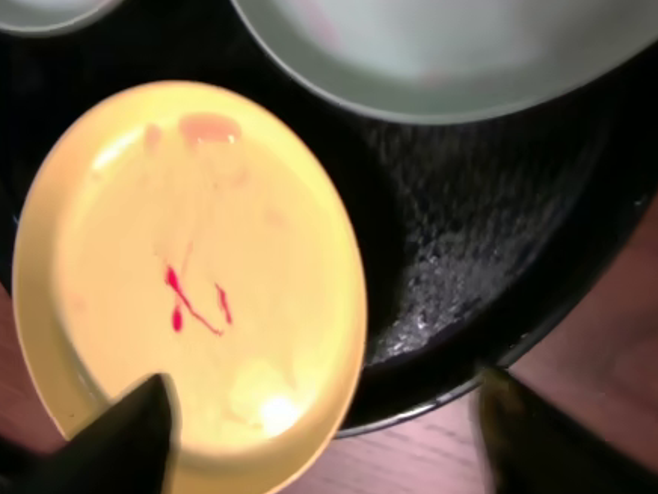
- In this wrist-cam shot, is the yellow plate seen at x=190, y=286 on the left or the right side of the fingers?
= left
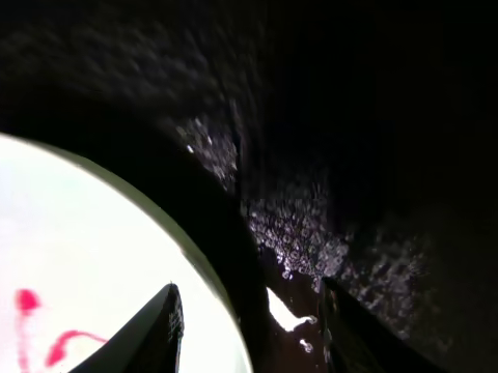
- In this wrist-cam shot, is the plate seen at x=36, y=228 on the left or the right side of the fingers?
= left
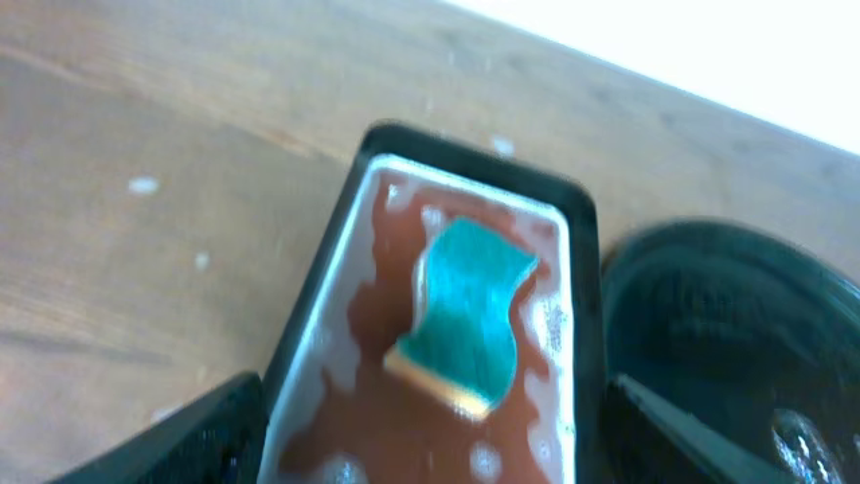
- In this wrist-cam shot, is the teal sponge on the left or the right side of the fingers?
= right
